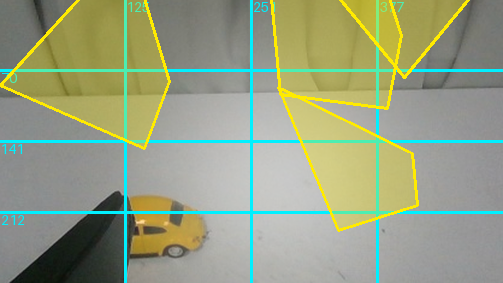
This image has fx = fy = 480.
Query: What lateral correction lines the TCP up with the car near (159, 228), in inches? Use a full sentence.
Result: Lining my fingers up with the car near (159, 228) takes a sideways move of 3.4 inches left.
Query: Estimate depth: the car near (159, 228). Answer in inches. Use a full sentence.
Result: The camera sees the car near (159, 228) at a depth of 14.0 inches.
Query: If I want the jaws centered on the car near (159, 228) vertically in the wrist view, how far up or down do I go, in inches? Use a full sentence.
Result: The up/down offset of the car near (159, 228) from the tool axis, in the end effector's frame, is 7.8 inches down.
